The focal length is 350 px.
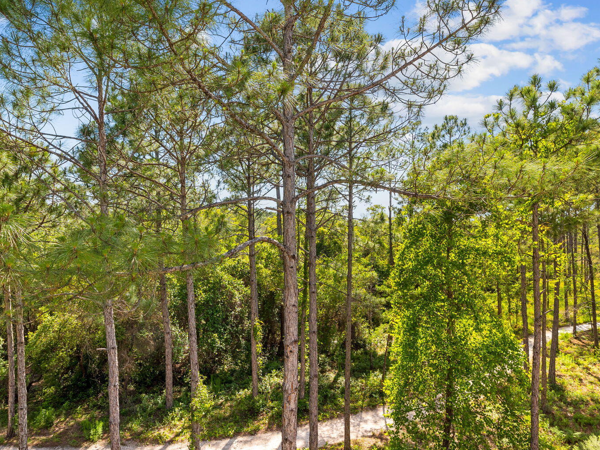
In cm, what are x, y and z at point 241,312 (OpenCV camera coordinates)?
(-259, 390, 1552)

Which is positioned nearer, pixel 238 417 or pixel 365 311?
pixel 238 417

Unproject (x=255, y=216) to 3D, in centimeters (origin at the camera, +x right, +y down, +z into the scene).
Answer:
(-138, -25, 1099)

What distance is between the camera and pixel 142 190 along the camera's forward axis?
7.56m

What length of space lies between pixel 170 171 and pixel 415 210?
571 cm

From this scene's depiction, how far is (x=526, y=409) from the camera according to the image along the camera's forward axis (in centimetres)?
718

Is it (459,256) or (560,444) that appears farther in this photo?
(560,444)

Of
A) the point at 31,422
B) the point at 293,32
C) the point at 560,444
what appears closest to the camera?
the point at 293,32

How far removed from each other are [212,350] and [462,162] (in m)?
12.6

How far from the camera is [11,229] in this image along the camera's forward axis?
3030 mm

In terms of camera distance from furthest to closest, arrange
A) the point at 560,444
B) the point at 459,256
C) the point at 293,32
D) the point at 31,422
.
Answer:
the point at 31,422
the point at 560,444
the point at 459,256
the point at 293,32

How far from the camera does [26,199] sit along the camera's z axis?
648cm

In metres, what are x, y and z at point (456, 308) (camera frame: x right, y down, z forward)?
(3.19, 1.72, 7.27)

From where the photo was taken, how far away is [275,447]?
9876 mm

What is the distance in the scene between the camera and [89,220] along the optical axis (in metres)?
3.49

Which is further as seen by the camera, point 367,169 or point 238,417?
point 238,417

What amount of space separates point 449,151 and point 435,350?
164 inches

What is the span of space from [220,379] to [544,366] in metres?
11.8

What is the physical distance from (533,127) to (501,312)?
1103 centimetres

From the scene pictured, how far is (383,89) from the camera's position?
5.32 meters

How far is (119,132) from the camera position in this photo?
22.3ft

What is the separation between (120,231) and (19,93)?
444 centimetres

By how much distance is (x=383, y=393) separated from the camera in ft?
43.2
